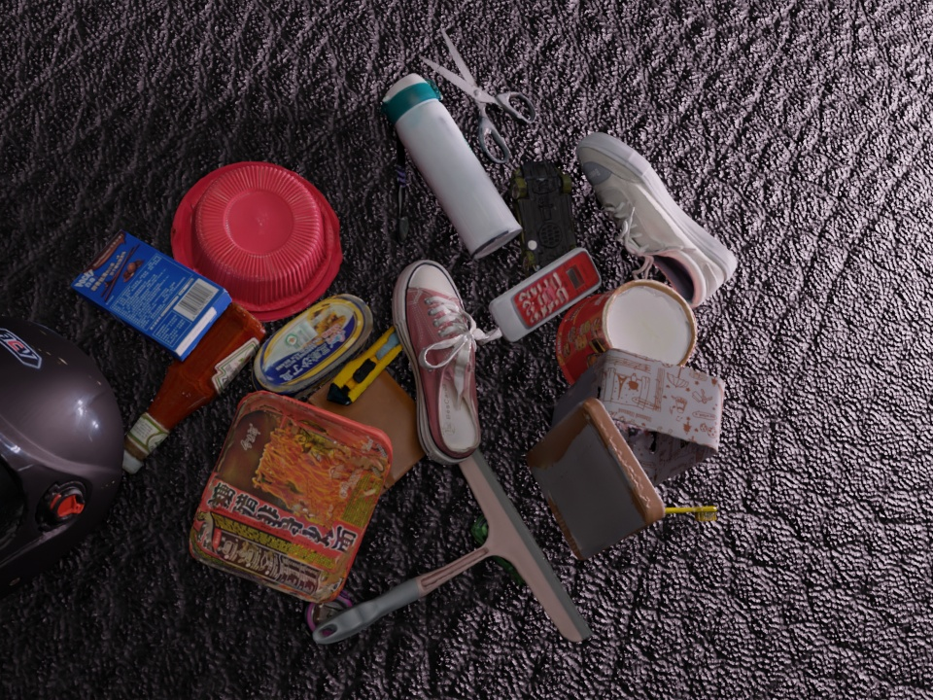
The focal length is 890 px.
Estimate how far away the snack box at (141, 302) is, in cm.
94.5
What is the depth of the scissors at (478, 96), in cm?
106.6
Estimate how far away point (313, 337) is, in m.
0.95
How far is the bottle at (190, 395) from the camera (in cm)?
93.8
